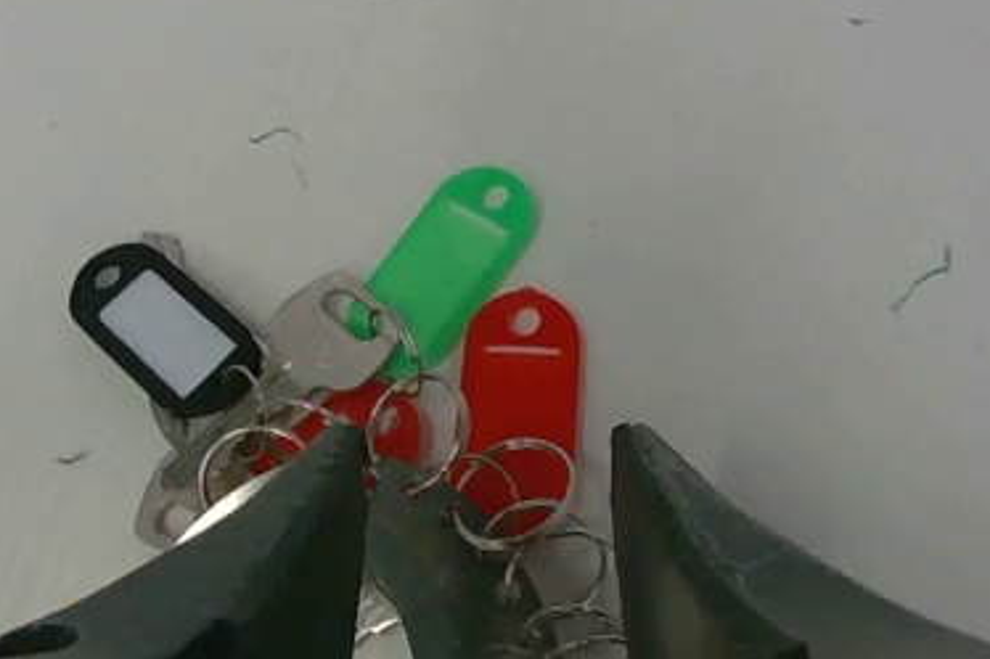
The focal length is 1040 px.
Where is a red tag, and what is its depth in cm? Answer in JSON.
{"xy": [522, 363], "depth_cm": 19.4}
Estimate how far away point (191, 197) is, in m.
0.219
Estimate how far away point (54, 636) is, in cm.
7.3
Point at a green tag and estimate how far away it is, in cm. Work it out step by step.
Pixel: (459, 250)
Edges: (404, 322), (514, 176)
Size in pixels = sqrt((514 - 404)**2 + (322 - 176)**2) = 183 px
Physical size ~ 3.7 cm
Distance from the camera = focal length * physical size / size in pixels = 1040 * 3.7 / 183 = 21.0 cm
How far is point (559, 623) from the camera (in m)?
0.177
